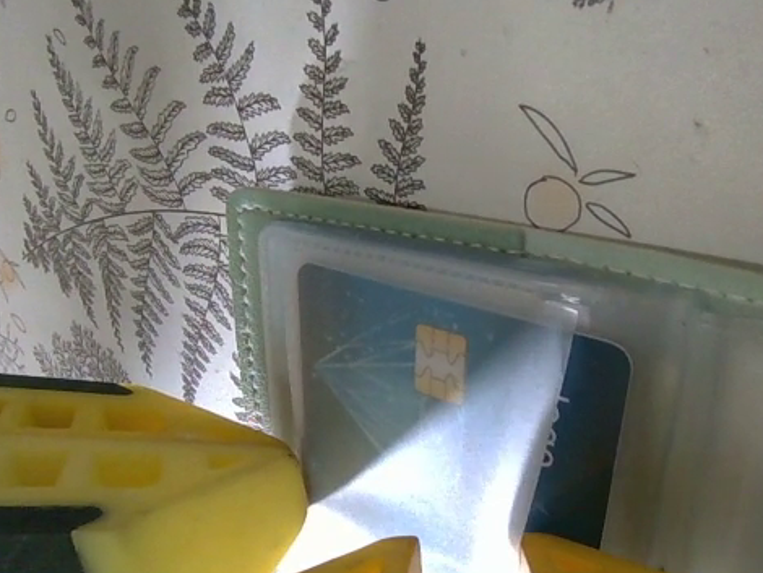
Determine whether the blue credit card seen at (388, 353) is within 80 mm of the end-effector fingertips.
yes
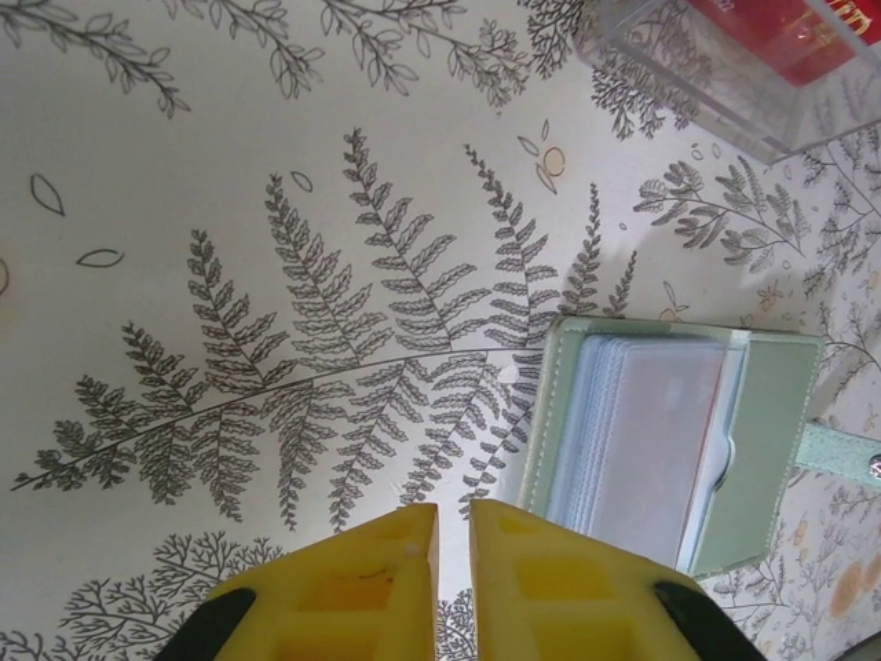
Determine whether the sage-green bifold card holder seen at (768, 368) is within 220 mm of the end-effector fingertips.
yes
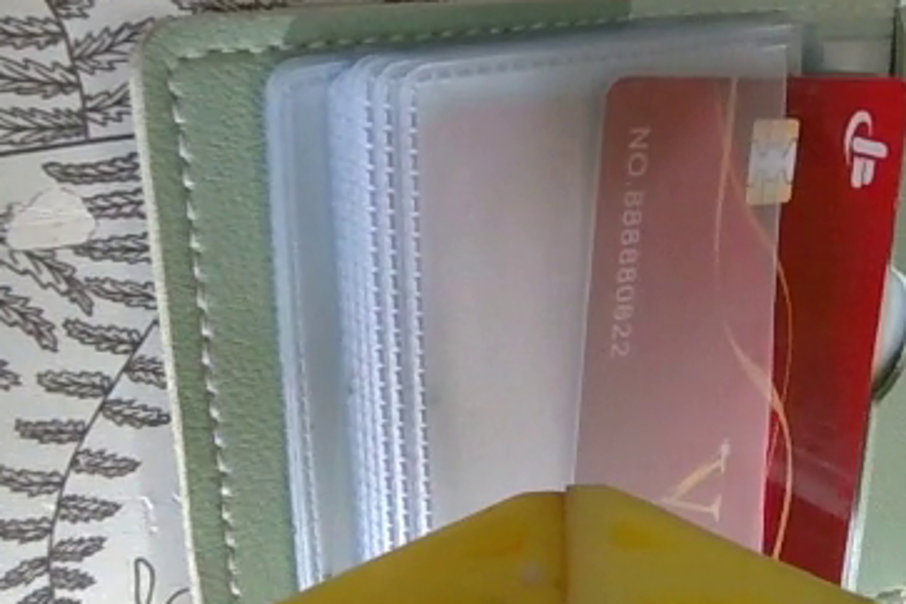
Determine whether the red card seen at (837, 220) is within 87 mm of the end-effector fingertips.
yes
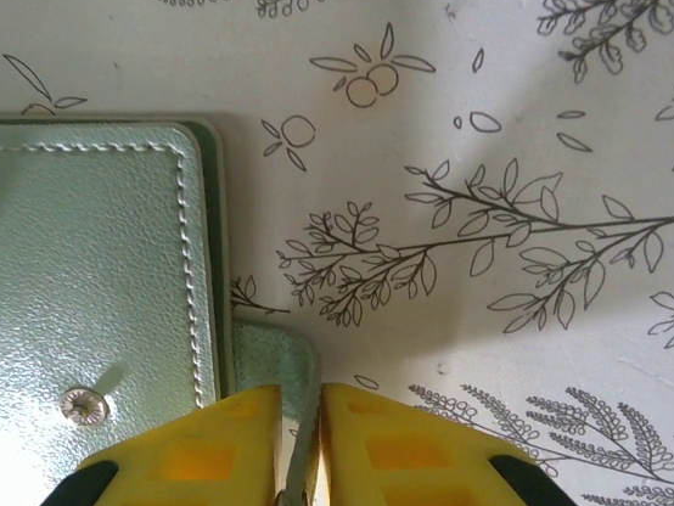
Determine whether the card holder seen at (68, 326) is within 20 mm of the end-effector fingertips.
no
